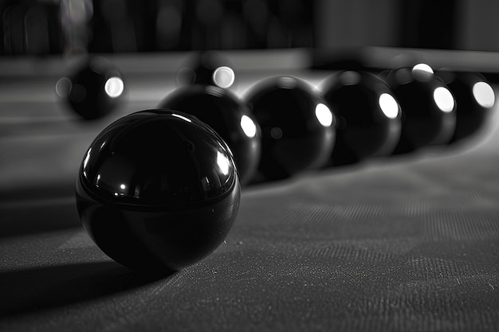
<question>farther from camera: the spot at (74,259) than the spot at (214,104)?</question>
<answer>no</answer>
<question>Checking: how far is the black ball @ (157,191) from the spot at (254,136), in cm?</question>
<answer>About 11 cm, straight-line.</answer>
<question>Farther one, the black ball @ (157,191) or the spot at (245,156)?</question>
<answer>The spot at (245,156) is farther.</answer>
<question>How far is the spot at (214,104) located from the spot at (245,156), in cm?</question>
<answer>3 cm</answer>
